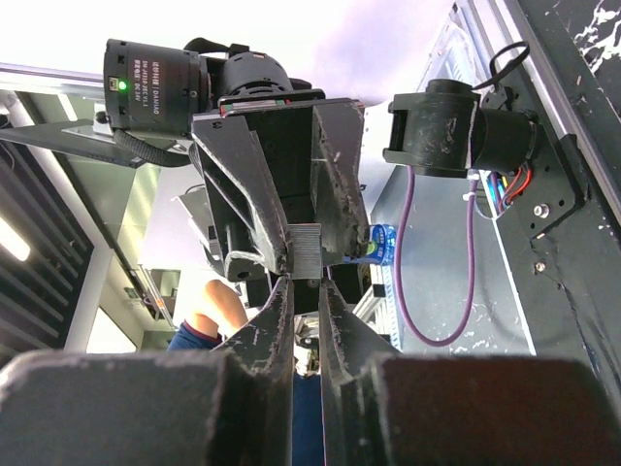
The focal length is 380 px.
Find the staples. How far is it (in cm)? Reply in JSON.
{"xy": [308, 251], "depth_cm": 13.3}
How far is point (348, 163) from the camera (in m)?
0.138
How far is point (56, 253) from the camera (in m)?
3.606
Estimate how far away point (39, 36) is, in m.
0.601
